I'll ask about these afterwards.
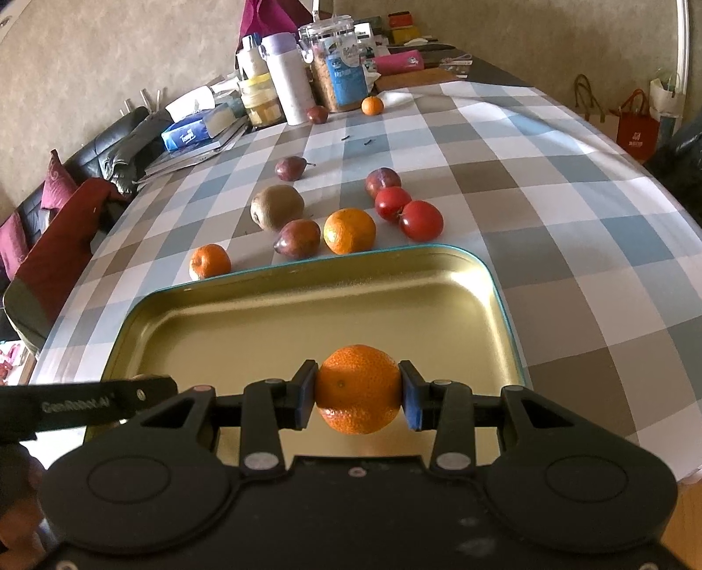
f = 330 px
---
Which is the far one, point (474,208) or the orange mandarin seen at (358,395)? point (474,208)
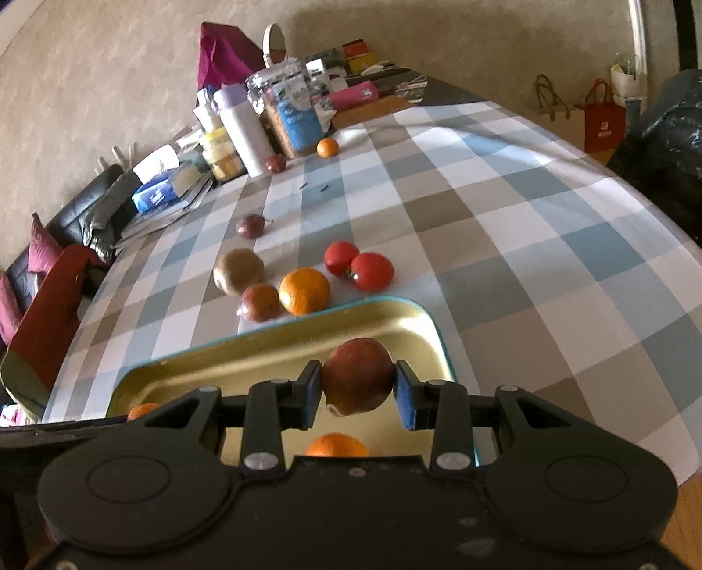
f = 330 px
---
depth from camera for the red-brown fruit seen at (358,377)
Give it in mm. 123 mm
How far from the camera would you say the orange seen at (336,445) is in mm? 159 mm
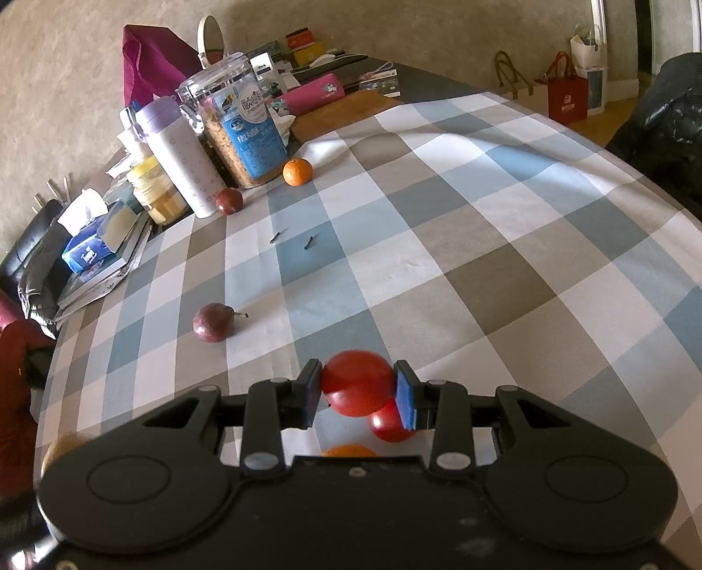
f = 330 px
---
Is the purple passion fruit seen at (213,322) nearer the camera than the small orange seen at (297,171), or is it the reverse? the purple passion fruit
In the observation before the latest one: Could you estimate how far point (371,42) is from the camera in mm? 1277 mm
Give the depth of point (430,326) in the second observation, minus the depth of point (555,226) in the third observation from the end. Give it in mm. -43 mm
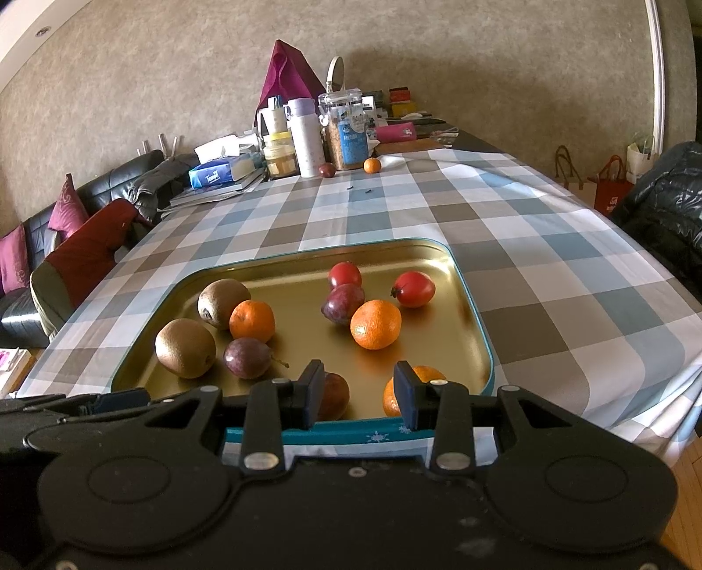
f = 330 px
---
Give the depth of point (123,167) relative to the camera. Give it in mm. 1564 mm
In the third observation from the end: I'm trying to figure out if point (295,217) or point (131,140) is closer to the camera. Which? point (295,217)
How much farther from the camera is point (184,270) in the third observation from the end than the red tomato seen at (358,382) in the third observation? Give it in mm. 298 mm
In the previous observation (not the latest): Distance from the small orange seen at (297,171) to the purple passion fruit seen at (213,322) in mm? 221 mm
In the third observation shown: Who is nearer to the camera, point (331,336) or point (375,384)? point (375,384)
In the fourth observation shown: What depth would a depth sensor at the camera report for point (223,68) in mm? 1426 mm
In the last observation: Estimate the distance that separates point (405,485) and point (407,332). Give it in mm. 223 mm
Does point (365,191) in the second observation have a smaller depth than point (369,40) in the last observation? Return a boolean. true
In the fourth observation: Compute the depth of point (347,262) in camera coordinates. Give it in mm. 317 mm
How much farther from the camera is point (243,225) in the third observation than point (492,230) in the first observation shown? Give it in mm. 115 mm
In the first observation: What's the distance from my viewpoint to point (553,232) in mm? 246 mm
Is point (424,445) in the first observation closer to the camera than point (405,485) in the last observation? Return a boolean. false
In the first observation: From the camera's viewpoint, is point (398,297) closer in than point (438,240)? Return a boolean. true
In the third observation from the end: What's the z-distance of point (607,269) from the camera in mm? 214 mm
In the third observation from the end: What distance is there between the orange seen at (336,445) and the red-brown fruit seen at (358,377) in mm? 62 mm
